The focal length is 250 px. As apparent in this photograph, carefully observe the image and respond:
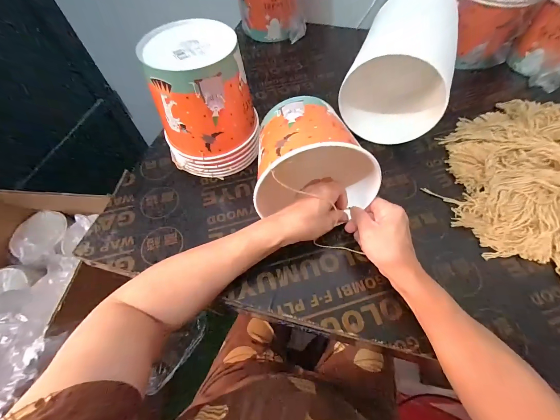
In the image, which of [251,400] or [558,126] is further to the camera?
[558,126]

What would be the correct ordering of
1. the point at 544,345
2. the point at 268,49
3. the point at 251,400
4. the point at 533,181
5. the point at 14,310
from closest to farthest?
1. the point at 251,400
2. the point at 544,345
3. the point at 533,181
4. the point at 14,310
5. the point at 268,49

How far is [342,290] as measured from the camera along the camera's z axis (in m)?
0.346

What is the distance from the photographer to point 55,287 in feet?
1.975

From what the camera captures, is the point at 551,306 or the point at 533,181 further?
the point at 533,181

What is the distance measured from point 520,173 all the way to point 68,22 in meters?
1.440

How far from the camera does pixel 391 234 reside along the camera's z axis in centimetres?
30.5

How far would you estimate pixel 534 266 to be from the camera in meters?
0.354

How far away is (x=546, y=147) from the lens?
1.286 ft

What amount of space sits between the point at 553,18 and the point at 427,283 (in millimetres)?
598

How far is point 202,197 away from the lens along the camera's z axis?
426mm

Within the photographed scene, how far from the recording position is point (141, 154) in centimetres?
124.1

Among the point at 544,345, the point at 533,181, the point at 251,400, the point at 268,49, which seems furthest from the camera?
the point at 268,49

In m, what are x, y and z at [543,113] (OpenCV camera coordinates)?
(0.481, -0.177, 0.455)

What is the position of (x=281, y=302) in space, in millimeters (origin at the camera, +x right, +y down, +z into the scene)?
(2, 125, 337)

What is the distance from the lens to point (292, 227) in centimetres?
30.8

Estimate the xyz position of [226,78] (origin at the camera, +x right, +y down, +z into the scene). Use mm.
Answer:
(-72, -175, 333)

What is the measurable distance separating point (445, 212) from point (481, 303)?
0.141m

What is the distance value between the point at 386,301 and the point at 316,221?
0.148 m

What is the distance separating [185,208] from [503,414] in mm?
457

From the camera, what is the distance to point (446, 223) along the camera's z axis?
1.296 ft

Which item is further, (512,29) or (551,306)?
(512,29)

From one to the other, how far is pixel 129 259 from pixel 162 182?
0.142 meters
